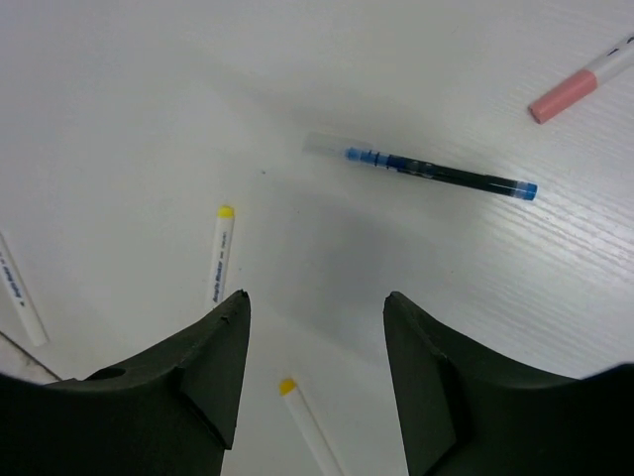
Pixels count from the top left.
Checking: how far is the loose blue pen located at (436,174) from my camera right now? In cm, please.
23.3 centimeters

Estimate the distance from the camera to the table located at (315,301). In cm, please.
27.4 centimeters

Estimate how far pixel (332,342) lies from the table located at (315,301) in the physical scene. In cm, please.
3.1 centimeters

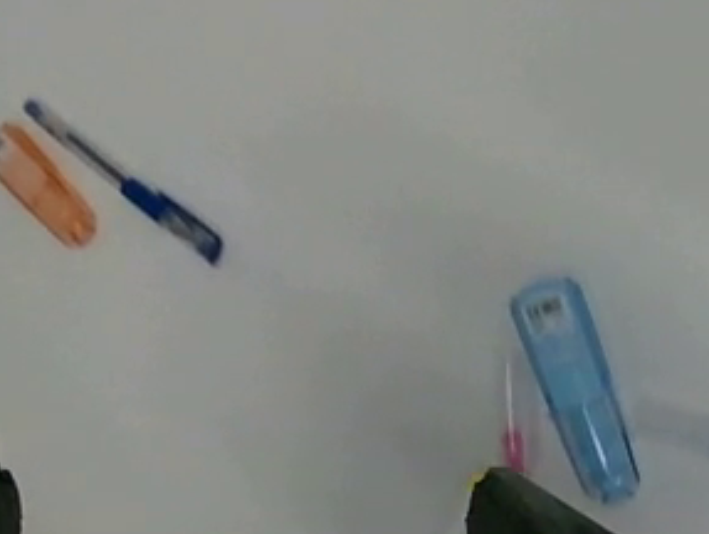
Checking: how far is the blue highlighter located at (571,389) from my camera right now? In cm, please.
36.3 centimeters

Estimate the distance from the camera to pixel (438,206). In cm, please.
40.6 centimeters

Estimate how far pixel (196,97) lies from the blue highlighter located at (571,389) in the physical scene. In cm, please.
22.3 centimeters

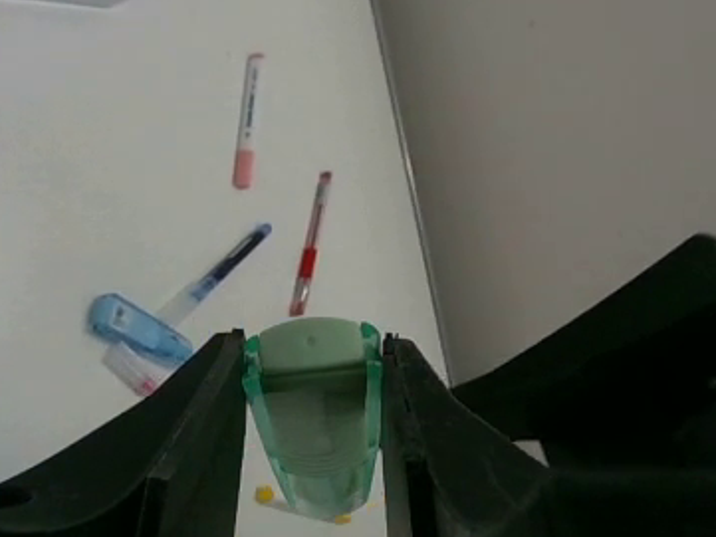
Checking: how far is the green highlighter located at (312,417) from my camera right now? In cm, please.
14.9 centimeters

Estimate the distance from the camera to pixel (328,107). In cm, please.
75.0 centimeters

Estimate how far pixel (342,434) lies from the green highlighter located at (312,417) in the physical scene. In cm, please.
1.1 centimeters

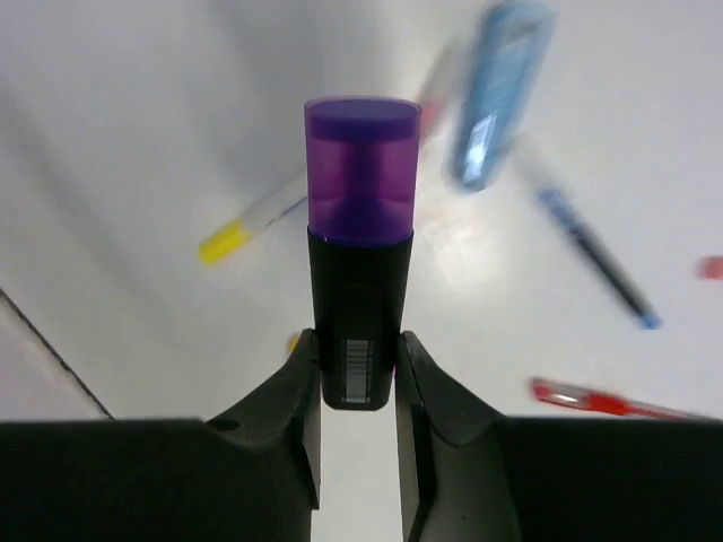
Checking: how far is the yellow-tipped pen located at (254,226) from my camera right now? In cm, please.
23.7 centimeters

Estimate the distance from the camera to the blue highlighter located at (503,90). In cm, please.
20.4 centimeters

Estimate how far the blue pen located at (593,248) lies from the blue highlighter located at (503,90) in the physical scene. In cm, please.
10.3 centimeters

